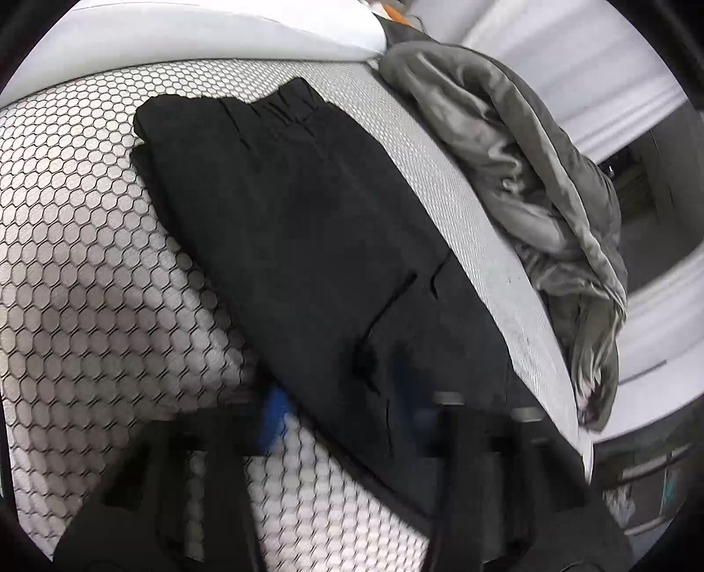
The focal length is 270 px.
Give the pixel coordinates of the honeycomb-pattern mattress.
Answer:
[88, 264]

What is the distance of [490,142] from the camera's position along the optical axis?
36.6 centimetres

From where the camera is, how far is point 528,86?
300 mm

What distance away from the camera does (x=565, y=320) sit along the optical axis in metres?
0.55

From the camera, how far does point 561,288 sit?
1.557ft

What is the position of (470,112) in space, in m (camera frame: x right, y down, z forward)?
(0.212, -0.282, 0.354)

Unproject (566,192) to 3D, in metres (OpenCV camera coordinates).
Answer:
(0.393, -0.155, 0.339)

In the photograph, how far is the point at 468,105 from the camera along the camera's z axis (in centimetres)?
34.7

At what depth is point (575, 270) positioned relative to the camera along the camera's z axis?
0.43 meters

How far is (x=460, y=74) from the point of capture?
31.8 centimetres

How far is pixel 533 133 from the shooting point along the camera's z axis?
317 mm

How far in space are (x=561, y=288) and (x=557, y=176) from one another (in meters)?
0.28

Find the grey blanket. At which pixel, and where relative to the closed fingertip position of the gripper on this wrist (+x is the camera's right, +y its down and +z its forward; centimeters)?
(506, 132), offset (28.0, -28.9, 22.1)
